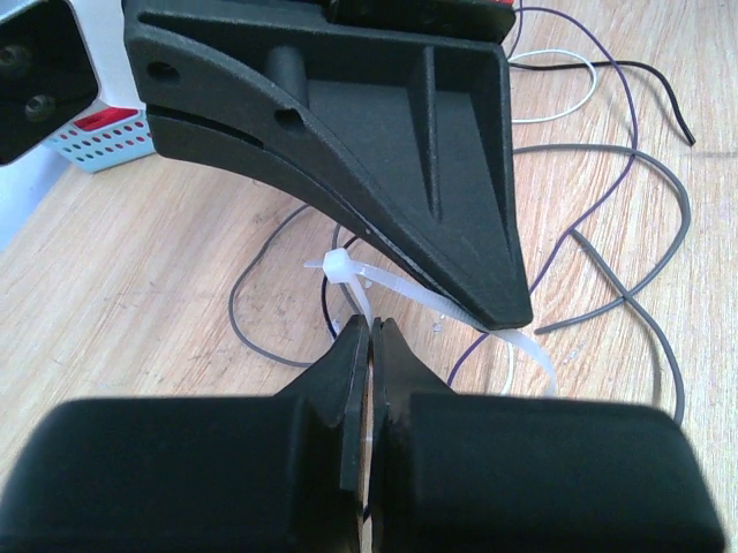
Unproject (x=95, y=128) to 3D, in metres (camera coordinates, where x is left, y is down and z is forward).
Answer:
(0.273, -0.149, 0.444)

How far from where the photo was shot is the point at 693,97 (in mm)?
262

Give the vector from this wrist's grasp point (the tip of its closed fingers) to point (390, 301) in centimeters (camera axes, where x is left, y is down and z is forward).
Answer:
(-1.8, -0.4, 11.8)

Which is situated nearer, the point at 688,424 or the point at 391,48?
the point at 391,48

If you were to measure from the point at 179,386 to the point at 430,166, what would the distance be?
0.246 metres

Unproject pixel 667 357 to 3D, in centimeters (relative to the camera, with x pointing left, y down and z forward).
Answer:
(-13.1, 3.5, 19.7)

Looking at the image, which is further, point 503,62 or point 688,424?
point 688,424

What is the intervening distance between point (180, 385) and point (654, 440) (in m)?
0.307

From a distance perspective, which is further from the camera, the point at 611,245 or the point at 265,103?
the point at 611,245

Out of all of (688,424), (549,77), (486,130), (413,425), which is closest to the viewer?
(413,425)

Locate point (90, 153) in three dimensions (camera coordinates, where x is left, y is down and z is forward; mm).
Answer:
(297, -132, 476)

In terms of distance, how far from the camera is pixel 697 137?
9.74 inches

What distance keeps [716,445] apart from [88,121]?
1.752 feet

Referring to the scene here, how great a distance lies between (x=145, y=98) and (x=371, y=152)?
6.2 cm

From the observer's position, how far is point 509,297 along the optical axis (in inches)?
4.81

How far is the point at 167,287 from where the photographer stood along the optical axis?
0.354 m

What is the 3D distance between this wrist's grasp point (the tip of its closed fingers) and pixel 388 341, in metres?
0.037

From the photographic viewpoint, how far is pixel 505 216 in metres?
0.128

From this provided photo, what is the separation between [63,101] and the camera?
13.6cm

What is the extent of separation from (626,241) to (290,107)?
19.7cm

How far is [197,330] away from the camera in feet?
1.040

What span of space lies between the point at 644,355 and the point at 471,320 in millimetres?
124

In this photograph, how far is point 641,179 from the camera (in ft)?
0.812

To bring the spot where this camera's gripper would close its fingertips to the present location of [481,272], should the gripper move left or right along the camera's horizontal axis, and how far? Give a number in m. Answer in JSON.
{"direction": "right", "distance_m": 0.036}

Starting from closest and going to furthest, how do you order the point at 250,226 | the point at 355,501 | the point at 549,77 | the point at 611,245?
the point at 355,501
the point at 611,245
the point at 549,77
the point at 250,226

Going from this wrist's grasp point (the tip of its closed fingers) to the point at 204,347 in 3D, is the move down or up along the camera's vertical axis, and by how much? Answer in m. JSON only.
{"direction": "down", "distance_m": 0.029}

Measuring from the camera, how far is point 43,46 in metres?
0.121
